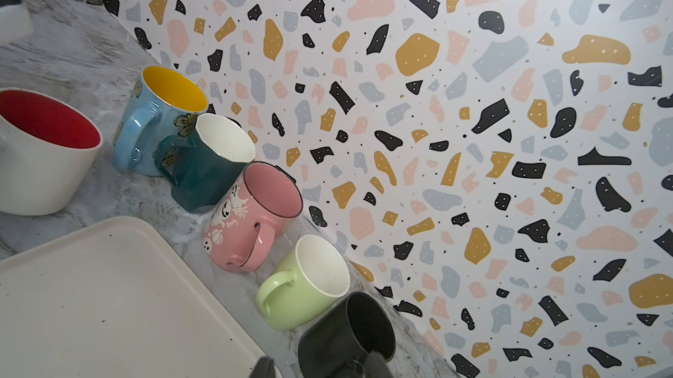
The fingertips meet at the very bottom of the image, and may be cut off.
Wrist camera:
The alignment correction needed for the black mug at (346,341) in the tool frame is 3.2 cm to the right and 21.3 cm down.
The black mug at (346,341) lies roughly 28.3 cm from the fingertips.
